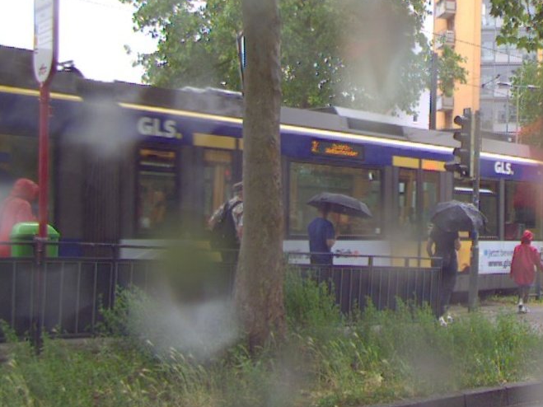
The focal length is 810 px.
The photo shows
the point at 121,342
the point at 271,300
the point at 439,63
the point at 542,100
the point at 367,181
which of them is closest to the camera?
the point at 121,342

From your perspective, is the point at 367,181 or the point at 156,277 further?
the point at 367,181

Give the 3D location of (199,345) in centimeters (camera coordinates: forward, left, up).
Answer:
(682, 58, -114)

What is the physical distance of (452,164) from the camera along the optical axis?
14050mm

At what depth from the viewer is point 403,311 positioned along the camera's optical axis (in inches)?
337

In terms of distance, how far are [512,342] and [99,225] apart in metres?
5.53

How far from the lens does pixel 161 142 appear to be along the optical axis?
1137 cm

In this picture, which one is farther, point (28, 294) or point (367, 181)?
point (367, 181)

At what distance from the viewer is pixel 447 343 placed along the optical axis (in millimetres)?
8251

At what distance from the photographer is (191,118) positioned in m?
11.7

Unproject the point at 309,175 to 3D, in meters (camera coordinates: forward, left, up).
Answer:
(7.16, -0.35, 0.24)

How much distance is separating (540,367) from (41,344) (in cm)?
461

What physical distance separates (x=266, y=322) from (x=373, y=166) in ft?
24.9

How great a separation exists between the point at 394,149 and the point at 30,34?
26.1 feet

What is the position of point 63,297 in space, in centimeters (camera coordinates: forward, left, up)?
(772, 188, -83)

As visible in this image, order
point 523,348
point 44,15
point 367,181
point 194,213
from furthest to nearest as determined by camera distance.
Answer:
1. point 367,181
2. point 194,213
3. point 523,348
4. point 44,15

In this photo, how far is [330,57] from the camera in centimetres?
3106

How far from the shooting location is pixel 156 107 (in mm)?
11405

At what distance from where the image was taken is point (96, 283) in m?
7.96

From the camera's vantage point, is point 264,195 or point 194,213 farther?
point 194,213

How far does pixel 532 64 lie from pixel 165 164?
4395 centimetres

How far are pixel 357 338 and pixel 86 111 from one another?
16.4ft

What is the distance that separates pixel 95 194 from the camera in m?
10.8
